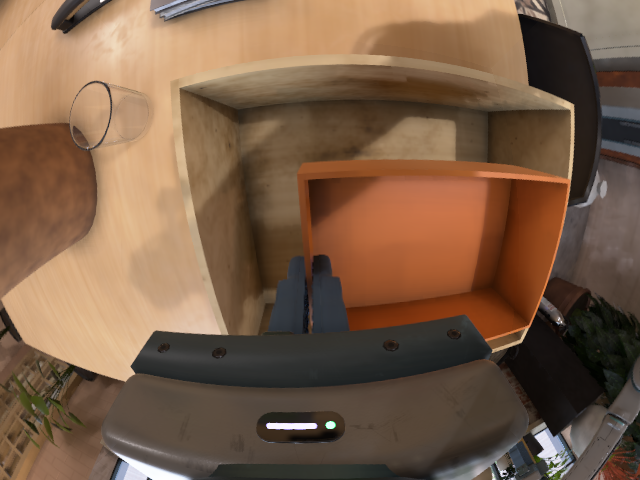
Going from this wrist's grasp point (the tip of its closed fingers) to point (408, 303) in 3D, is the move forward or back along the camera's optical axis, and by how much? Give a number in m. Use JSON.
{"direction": "forward", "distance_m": 0.056}

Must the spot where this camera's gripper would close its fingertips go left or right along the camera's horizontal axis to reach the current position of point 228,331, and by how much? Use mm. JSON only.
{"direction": "left", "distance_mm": 74}

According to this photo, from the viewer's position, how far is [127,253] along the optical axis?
33.0 centimetres

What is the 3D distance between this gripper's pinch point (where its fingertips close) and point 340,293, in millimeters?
49

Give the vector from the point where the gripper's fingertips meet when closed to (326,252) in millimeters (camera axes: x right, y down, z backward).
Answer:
(11, -9, -39)

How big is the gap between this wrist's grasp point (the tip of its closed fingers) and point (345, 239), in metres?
0.048

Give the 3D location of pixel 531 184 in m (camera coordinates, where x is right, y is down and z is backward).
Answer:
(0.176, -0.046, -0.155)

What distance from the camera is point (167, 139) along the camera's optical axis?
0.892 feet

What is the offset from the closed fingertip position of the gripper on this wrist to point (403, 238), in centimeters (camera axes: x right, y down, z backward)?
(7.4, -2.0, -3.6)

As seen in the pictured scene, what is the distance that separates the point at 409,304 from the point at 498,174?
14.2cm

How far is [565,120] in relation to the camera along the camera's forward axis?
0.460ft

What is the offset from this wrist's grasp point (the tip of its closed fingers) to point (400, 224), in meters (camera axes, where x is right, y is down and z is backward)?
(0.070, -0.031, -0.032)

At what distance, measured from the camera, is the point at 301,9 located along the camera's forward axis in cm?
21.8

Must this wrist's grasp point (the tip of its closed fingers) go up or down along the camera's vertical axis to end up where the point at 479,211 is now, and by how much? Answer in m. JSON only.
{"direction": "up", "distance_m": 0.044}

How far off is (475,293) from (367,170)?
0.627 ft

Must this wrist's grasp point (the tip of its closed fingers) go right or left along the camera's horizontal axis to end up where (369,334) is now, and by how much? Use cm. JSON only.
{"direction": "right", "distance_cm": 2.1}

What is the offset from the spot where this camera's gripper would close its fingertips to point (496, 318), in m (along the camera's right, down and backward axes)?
(0.162, 0.051, -0.016)

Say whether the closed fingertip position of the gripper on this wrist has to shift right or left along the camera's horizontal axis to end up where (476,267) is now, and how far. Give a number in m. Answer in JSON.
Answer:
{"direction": "right", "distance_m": 0.158}

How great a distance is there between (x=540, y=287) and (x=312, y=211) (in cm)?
20.0

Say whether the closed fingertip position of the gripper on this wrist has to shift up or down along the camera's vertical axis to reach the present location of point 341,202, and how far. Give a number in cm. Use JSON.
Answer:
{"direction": "up", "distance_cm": 4.7}
